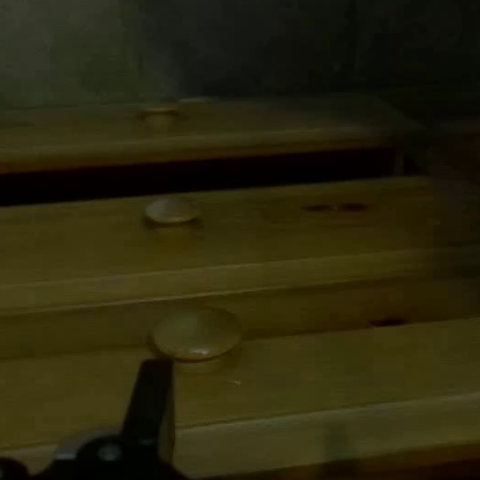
Please report the distance between the lens and the round knob at x=195, y=335. Answer in cm. Number only.
33.3
is the round knob at x=195, y=335 thinner than 8cm across
yes
